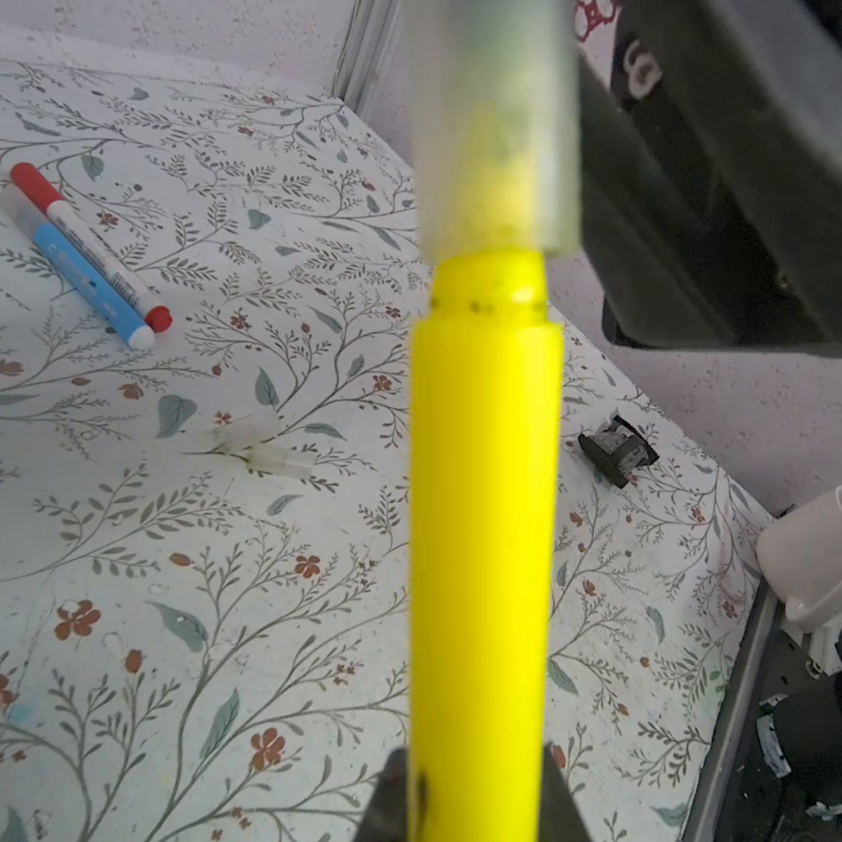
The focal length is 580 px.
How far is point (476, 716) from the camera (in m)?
0.06
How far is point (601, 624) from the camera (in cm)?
39.6
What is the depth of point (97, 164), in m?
0.44
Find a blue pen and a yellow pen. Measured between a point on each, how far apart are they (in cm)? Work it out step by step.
Blue pen: at (26, 216), depth ≈ 37.2 cm
Yellow pen: at (463, 360), depth ≈ 5.3 cm
Gap across the image ≈ 31.4 cm
Depth gap = 37.2 - 5.3 = 31.9 cm
Straight-line distance = √(gap across the image² + depth gap²) = √(31.4² + 31.9²) = 44.8 cm
